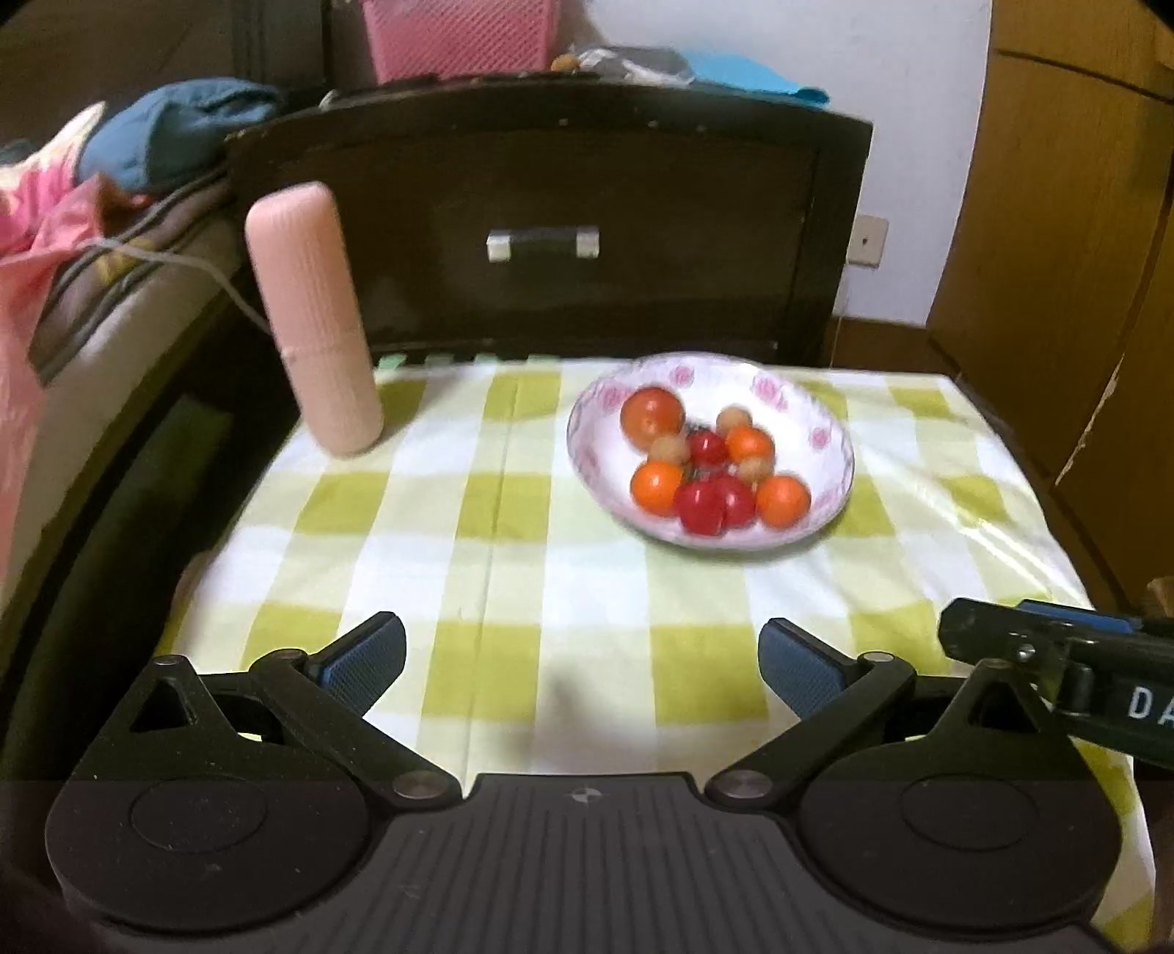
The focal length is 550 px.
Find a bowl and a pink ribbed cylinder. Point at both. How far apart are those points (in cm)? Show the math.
Bowl: pixel (813, 448), depth ~ 35.2 cm
Pink ribbed cylinder: pixel (291, 227), depth ~ 25.2 cm
Gap across the image ~ 34.4 cm
Depth gap = 35.2 - 25.2 = 10.0 cm
Total distance = sqrt(gap across the image**2 + depth gap**2) = sqrt(34.4**2 + 10.0**2) = 35.8 cm
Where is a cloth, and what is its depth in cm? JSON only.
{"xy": [569, 643], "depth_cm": 27.6}
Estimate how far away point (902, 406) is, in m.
0.394
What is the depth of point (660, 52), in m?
0.453
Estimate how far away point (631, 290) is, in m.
0.463
